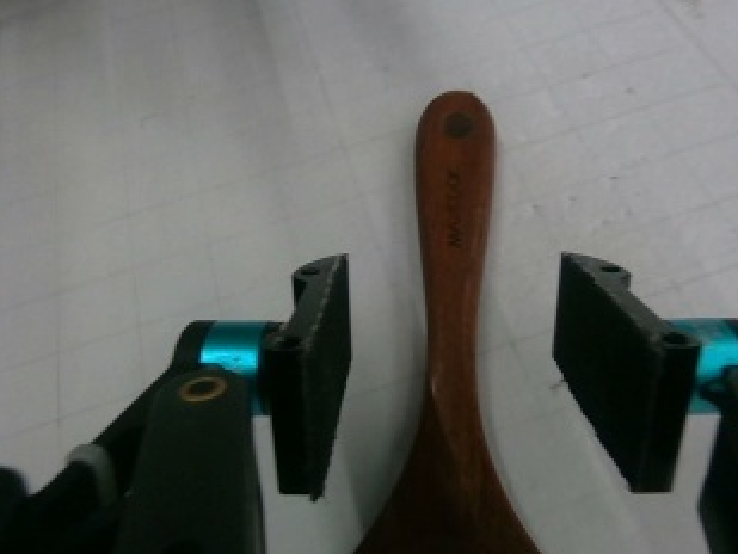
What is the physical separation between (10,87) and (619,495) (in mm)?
247

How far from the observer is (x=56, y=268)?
165mm

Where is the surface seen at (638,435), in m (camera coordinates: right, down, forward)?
(0.036, 0.021, 0.067)

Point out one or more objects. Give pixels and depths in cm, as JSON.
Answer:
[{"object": "handle", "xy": [457, 218], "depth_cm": 14.5}]

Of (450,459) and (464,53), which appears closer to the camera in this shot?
(450,459)

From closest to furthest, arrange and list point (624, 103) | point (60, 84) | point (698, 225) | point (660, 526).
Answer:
point (660, 526)
point (698, 225)
point (624, 103)
point (60, 84)

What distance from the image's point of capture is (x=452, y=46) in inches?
7.24

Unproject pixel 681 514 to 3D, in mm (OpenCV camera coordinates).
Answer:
(69, 53, 110)

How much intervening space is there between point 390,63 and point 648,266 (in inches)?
4.37

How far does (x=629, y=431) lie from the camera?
0.070 meters

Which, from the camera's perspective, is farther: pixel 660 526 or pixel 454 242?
pixel 454 242

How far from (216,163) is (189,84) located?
4.1 cm

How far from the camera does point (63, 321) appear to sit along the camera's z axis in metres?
0.156

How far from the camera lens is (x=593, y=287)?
0.259 ft

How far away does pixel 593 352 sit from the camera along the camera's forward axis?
3.15 inches

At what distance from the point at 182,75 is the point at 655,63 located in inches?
6.60

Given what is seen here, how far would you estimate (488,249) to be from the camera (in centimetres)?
14.6

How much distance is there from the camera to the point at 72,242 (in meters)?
0.168
